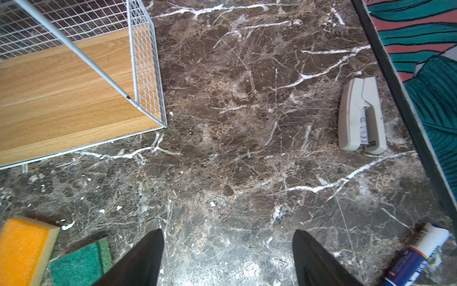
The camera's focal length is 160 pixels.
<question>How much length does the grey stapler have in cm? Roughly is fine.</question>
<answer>9 cm</answer>
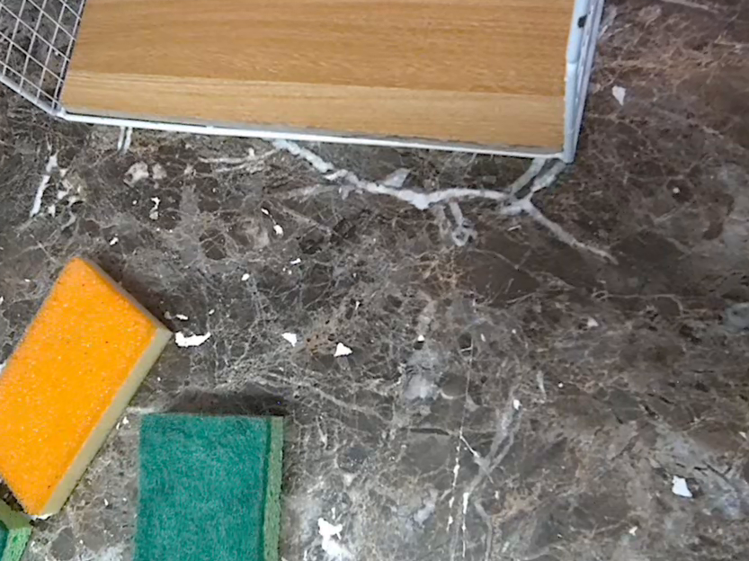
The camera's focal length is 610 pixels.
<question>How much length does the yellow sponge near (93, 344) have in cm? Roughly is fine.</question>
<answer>12 cm</answer>
